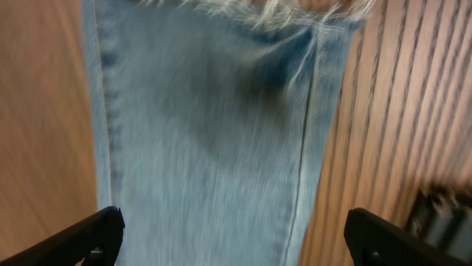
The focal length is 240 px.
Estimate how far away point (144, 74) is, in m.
0.131
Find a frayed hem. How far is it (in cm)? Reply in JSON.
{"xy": [281, 14], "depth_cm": 10.8}
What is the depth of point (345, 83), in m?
0.118
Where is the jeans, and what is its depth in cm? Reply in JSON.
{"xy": [215, 80], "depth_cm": 12.7}
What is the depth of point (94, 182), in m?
0.179
